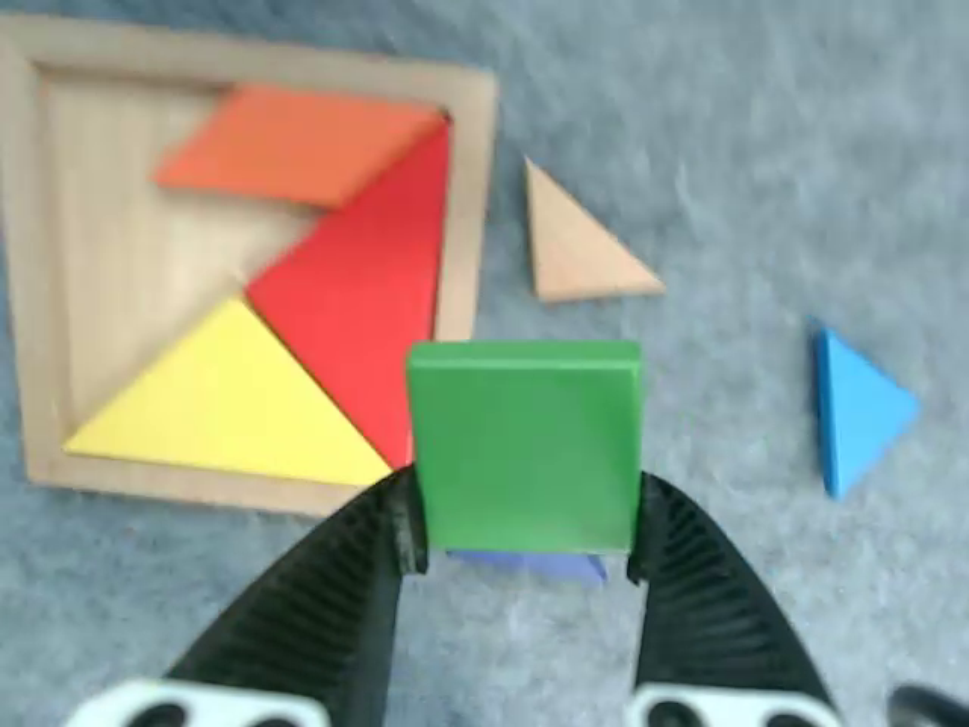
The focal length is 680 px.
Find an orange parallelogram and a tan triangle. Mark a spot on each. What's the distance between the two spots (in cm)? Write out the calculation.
Orange parallelogram: pixel (295, 144), depth ≈ 16.6 cm
Tan triangle: pixel (583, 244), depth ≈ 17.3 cm
Difference across the image ≈ 7.4 cm
Depth difference = 17.3 - 16.6 = 0.7 cm
Distance = √(difference across the image² + depth difference²) = √(7.4² + 0.7²) = 7.4 cm
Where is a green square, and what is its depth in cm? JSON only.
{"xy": [526, 443], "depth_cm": 10.5}
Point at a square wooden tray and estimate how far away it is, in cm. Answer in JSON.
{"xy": [471, 212], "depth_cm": 17.2}
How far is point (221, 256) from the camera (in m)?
0.182
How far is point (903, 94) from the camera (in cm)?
17.1
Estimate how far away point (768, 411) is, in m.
0.194
